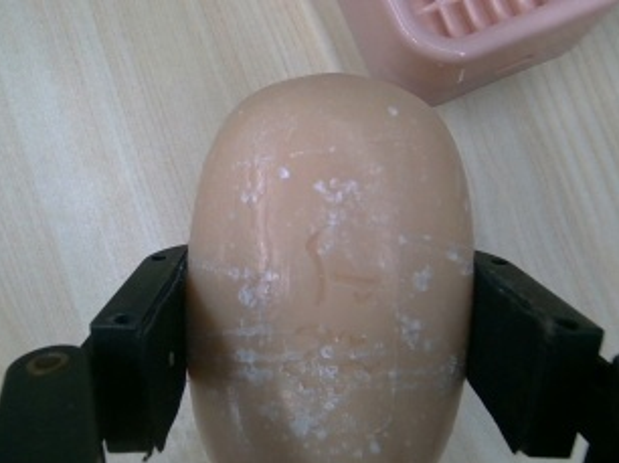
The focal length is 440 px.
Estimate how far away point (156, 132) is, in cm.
16.7
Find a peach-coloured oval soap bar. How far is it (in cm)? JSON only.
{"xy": [330, 278], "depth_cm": 7.1}
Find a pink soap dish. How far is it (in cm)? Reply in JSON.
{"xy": [441, 45], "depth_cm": 13.1}
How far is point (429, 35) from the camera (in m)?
0.13
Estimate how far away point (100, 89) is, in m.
0.17
